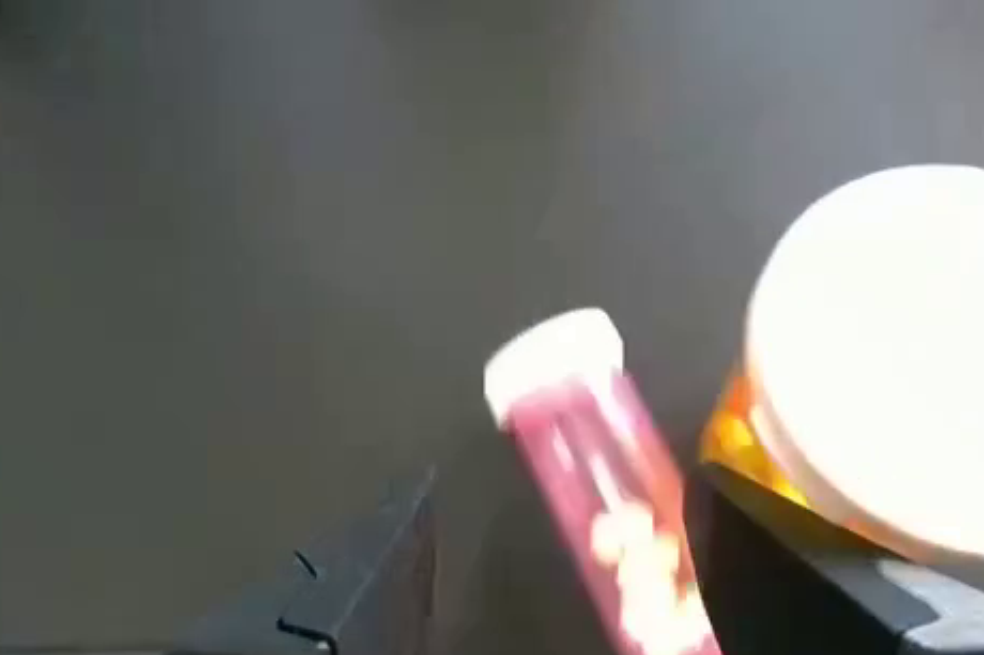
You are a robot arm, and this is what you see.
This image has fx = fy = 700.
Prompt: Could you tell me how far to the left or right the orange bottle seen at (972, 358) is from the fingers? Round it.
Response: right 0.04 m

